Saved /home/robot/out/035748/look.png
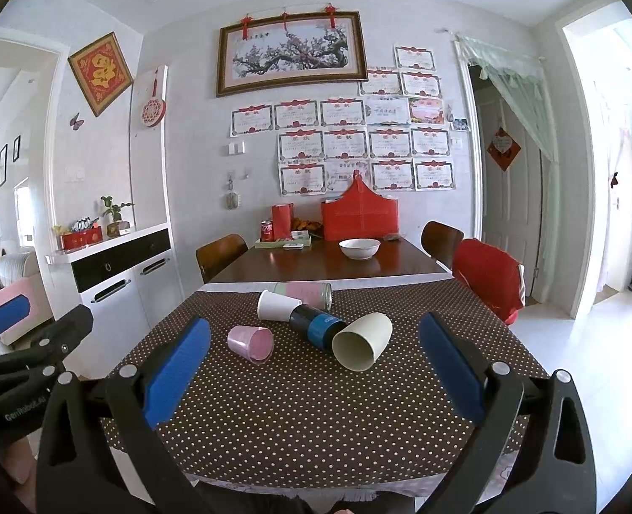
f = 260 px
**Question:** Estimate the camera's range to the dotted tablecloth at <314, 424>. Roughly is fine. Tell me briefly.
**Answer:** Maybe 1 foot.

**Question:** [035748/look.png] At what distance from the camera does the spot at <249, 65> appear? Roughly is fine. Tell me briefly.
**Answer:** Maybe 4 feet.

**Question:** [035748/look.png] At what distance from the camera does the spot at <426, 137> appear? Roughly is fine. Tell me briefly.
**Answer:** Estimated at 5 feet.

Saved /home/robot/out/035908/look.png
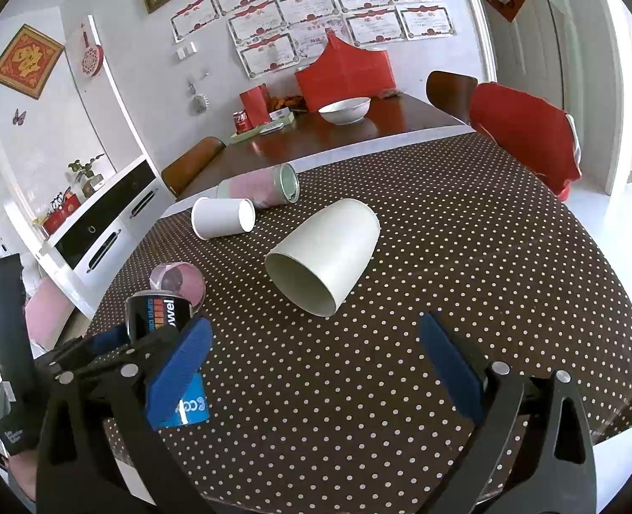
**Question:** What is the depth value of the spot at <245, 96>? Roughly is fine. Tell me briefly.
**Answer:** Depth: 3 feet.

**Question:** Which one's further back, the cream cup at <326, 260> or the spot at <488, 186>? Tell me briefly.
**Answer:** The spot at <488, 186> is further.

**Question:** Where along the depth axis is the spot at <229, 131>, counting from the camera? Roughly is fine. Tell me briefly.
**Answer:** Depth: 4 feet.

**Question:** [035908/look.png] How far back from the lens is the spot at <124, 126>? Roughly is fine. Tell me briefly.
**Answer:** Roughly 4 feet from the viewpoint.

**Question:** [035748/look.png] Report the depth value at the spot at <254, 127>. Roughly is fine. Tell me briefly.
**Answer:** The camera is 5 feet from the spot at <254, 127>.

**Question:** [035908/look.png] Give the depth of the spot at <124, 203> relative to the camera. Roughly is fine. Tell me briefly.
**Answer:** It's about 4 feet away.

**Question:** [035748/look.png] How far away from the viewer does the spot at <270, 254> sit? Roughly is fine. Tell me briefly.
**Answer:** Approximately 4 feet.

